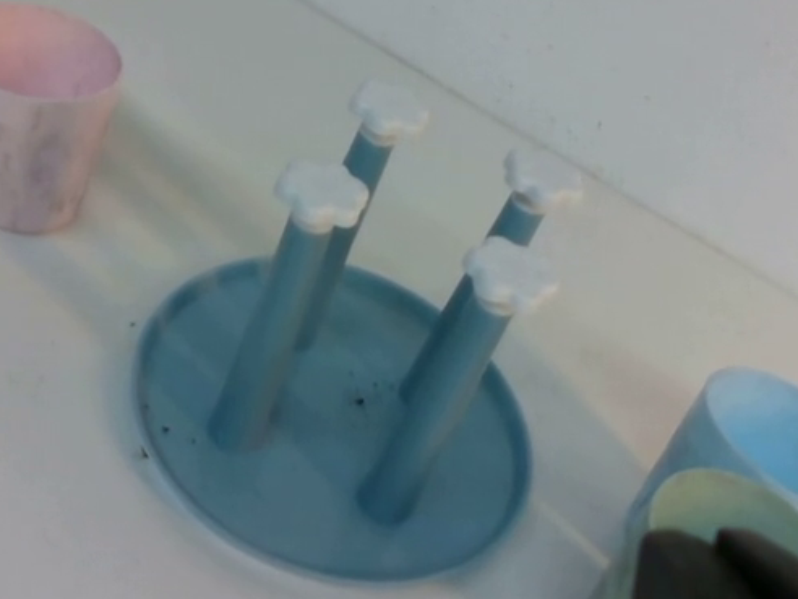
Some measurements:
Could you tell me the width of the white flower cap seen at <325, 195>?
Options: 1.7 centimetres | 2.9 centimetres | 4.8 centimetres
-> 2.9 centimetres
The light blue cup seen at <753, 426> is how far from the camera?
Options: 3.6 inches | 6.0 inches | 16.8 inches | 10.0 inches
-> 16.8 inches
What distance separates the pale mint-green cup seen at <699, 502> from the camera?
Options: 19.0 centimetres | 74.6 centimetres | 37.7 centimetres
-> 37.7 centimetres
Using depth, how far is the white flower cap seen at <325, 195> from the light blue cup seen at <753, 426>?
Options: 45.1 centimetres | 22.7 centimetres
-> 22.7 centimetres
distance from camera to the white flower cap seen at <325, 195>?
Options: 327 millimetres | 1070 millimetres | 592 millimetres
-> 327 millimetres
